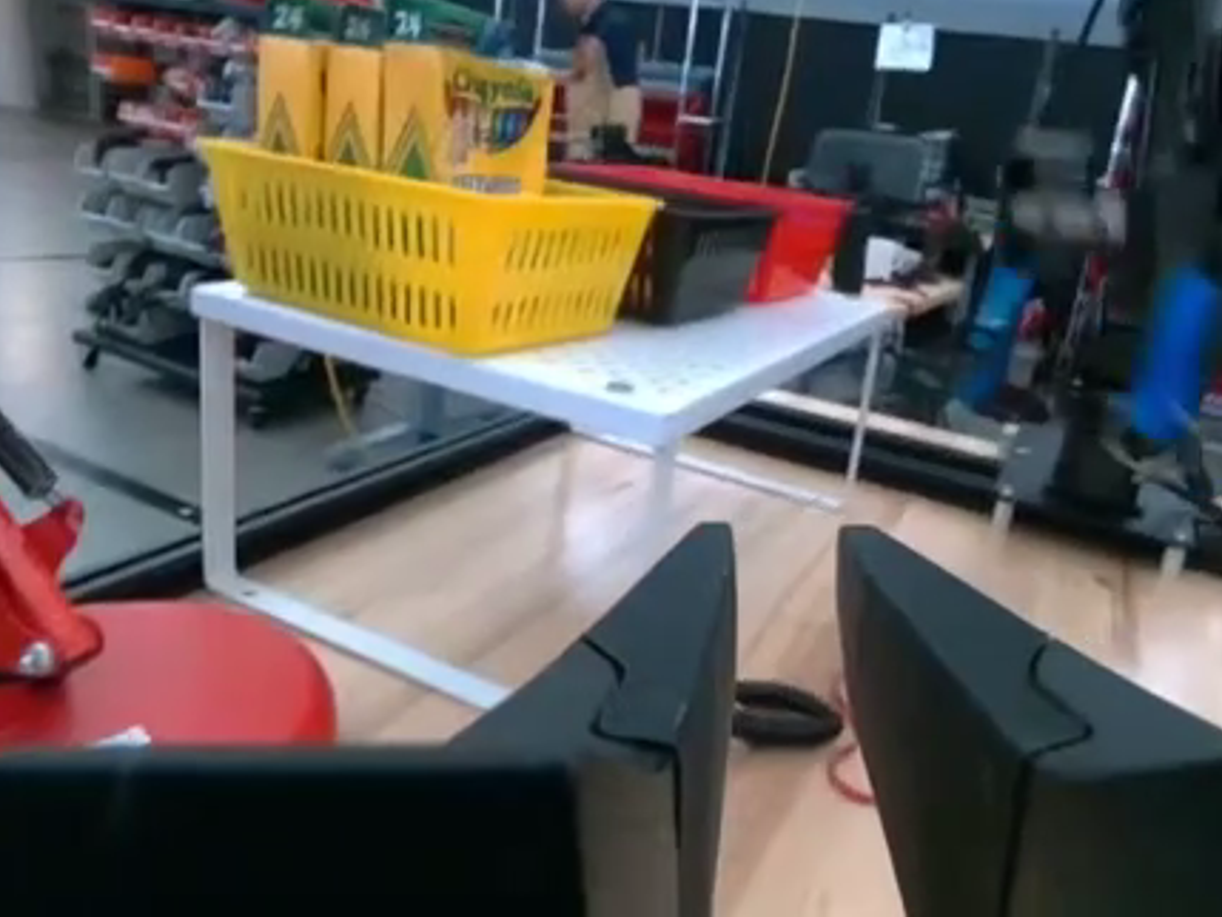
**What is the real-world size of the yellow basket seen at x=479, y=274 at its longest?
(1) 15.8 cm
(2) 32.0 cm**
1

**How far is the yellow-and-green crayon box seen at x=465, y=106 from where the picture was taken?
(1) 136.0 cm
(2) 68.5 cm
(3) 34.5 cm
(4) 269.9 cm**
3

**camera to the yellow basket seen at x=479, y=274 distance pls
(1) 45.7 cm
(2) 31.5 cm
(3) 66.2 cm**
2

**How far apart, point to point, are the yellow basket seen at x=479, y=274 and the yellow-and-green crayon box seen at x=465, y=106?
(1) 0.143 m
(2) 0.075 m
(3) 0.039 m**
2

